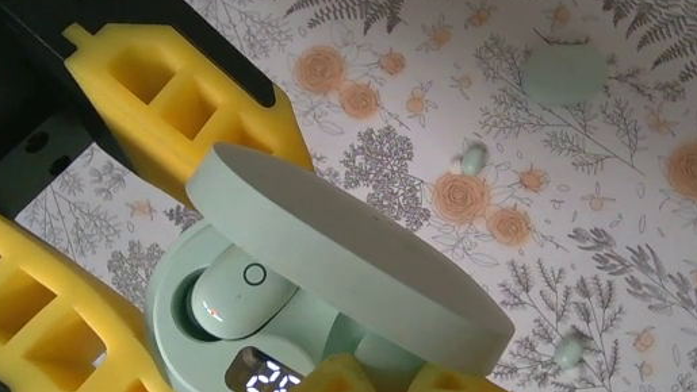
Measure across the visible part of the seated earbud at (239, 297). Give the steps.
Real size ≈ 1.4 cm
Edges: (209, 267), (265, 323)
Size in the image = √((265 − 209)² + (323 − 267)²) = 79 px
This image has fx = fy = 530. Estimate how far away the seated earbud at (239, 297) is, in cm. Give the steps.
Depth = focal length × real size ÷ size in the image = 530 × 1.4 ÷ 79 = 9.4 cm
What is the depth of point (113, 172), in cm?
41.4
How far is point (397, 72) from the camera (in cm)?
41.2
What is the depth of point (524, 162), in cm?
39.2
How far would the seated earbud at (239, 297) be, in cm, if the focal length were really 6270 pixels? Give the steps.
Depth = focal length × real size ÷ size in the image = 6270 × 1.4 ÷ 79 = 111.1 cm
